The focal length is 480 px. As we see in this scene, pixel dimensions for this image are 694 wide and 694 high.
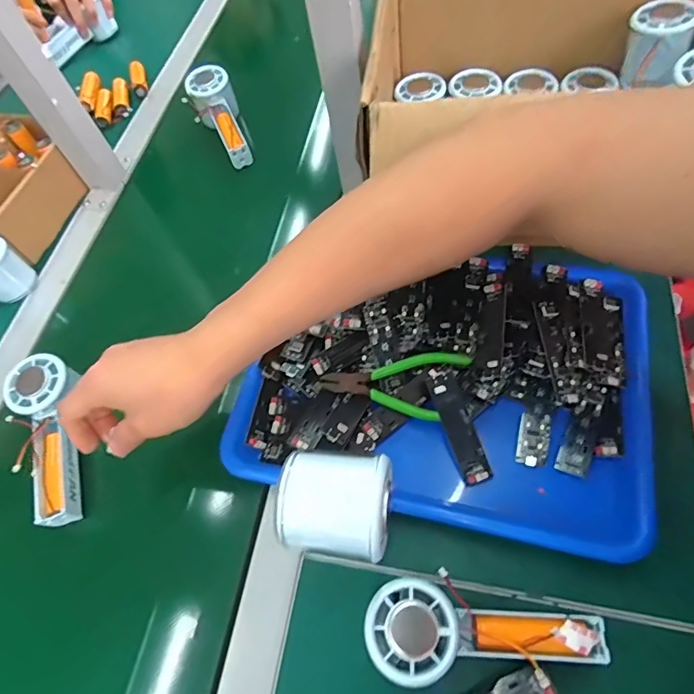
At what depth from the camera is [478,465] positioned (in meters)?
0.385

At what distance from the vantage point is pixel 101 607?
95.8 centimetres

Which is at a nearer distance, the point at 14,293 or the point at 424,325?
the point at 424,325

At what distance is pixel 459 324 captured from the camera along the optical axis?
43.5cm

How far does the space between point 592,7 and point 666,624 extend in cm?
54.7

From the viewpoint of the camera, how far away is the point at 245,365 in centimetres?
34.8

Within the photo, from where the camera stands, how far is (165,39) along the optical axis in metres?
1.158

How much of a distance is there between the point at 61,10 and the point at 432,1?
2.254 feet

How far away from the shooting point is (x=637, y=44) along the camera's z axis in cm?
47.0

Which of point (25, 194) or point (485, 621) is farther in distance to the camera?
point (25, 194)

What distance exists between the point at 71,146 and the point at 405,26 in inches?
16.33

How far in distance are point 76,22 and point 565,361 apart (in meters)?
0.967

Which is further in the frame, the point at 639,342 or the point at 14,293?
the point at 14,293

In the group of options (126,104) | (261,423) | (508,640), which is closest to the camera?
(508,640)

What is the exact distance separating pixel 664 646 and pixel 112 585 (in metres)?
0.983

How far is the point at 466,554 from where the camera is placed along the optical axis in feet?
1.227

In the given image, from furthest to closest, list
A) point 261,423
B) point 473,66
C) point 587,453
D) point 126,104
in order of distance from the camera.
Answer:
point 126,104 > point 473,66 > point 261,423 > point 587,453

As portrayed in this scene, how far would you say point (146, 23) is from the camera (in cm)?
113.8

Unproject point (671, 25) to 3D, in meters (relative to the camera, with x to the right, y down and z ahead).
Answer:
(0.303, -0.300, 0.450)

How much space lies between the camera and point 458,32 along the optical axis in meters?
0.532

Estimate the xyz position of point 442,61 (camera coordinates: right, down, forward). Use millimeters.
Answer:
(111, -331, 559)

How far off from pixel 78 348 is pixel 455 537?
59.8 cm

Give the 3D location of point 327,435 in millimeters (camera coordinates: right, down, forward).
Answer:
(-17, 75, 408)
